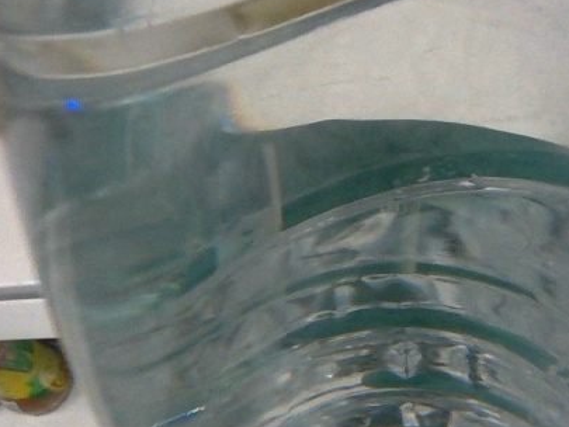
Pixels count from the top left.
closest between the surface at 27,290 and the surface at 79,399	The surface at 27,290
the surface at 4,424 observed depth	61 cm
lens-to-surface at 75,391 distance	62 cm
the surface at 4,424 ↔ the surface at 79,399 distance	8 cm
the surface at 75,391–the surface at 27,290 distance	34 cm
